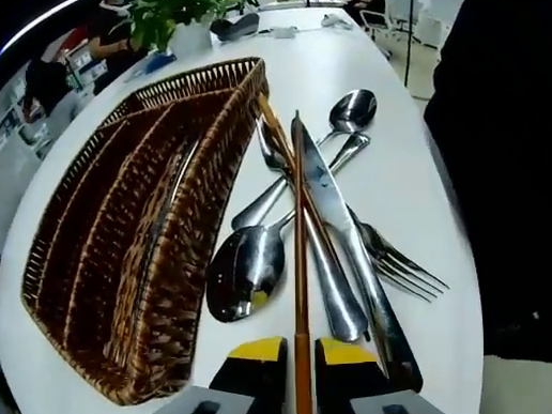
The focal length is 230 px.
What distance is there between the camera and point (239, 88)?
18.8cm

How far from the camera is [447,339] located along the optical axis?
88 millimetres

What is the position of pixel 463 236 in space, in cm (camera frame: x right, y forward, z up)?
(13.8, 12.4, -1.9)

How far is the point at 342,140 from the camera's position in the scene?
0.630 ft

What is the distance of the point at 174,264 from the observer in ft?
0.37

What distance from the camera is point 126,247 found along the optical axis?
16.1 centimetres

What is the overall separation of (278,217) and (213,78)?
243mm

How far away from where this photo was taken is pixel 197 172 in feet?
0.45

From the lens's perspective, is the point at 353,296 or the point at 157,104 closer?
the point at 353,296

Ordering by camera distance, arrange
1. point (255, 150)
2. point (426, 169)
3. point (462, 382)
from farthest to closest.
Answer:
point (255, 150), point (426, 169), point (462, 382)

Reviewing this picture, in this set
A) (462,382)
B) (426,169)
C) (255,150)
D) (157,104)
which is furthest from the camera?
(157,104)

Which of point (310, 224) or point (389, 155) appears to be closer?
point (310, 224)

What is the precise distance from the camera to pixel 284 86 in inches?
11.17

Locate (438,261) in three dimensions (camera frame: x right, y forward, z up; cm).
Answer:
(10.6, 11.8, -3.4)

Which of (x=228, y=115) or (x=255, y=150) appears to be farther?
(x=255, y=150)

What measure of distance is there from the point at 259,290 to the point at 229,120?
132 millimetres

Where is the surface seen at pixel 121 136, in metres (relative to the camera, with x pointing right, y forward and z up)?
(-0.199, 0.228, 0.093)

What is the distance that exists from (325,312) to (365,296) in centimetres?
2.5

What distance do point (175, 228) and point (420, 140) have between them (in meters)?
0.23

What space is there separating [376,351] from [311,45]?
1.791 feet

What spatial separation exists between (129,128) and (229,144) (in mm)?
177

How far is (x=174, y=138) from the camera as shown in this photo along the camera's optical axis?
0.22 meters

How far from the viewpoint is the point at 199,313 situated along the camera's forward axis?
13.0cm
